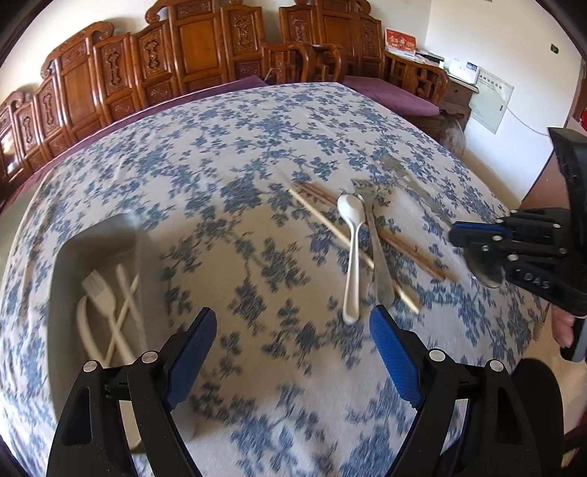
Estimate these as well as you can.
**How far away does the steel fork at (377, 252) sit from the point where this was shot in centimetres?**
Approx. 21.5 cm.

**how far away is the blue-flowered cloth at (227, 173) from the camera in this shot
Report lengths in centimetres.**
Approx. 30.0 cm.

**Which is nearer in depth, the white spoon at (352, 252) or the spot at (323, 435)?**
The spot at (323, 435).

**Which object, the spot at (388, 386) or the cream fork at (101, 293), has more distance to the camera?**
The cream fork at (101, 293).

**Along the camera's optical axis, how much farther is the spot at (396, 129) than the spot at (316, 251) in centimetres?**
Approx. 19.5 cm.

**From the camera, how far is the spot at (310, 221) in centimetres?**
Approx. 24.8 cm.

